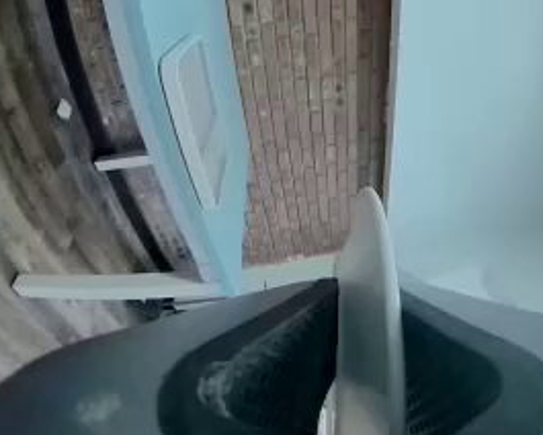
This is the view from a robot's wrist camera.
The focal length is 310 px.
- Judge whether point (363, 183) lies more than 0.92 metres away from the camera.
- Yes.
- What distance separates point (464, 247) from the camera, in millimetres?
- Close to 1969 millimetres.
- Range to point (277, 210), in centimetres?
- Roughly 180.4 centimetres.
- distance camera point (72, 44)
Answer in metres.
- Around 1.122 metres.
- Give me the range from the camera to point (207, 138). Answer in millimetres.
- About 687 millimetres from the camera.
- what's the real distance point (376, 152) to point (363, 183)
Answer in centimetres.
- Straight line: 21.0 centimetres.
